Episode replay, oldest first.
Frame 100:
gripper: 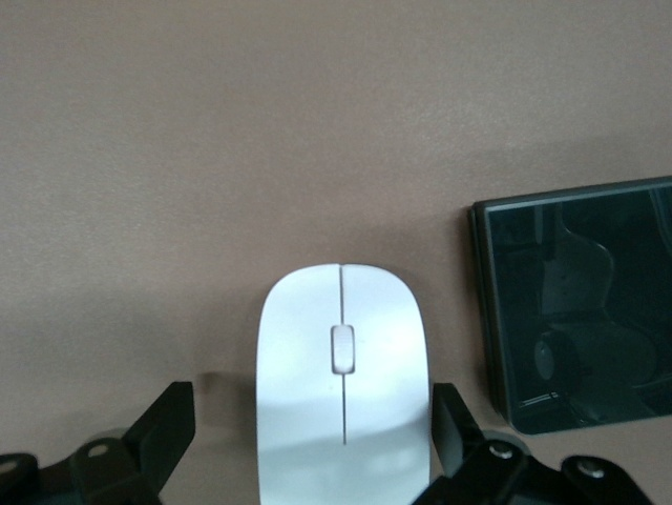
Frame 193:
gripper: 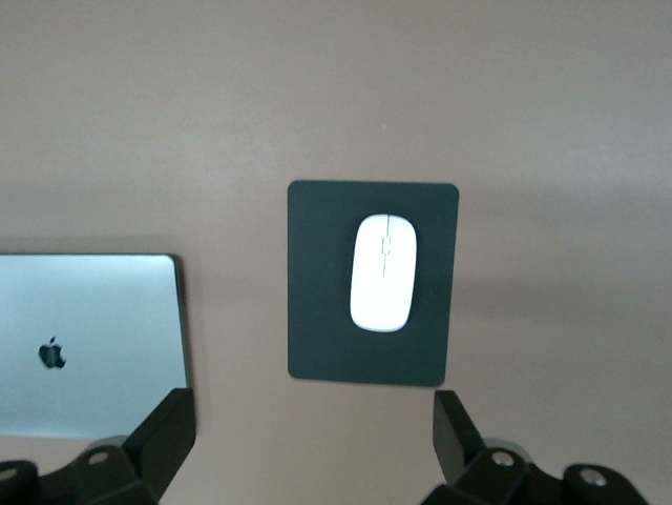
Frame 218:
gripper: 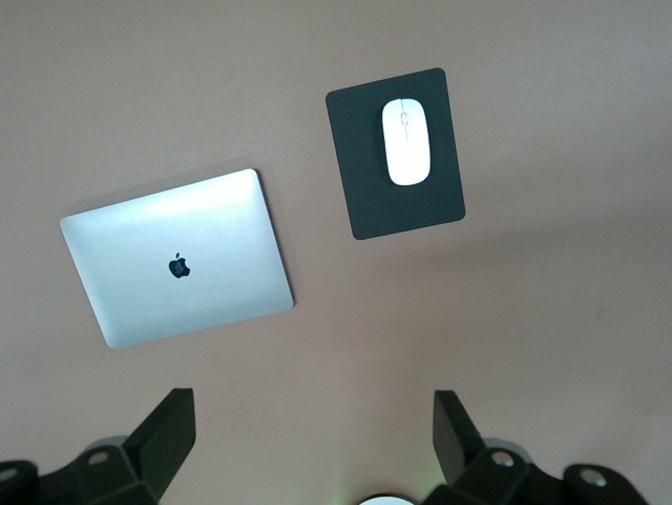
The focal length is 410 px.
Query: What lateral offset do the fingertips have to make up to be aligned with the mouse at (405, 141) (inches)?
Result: 3.9 inches to the right
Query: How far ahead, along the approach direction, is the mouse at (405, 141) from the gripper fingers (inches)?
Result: ~15.5 inches
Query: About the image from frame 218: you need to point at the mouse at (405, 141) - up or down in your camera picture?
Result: up
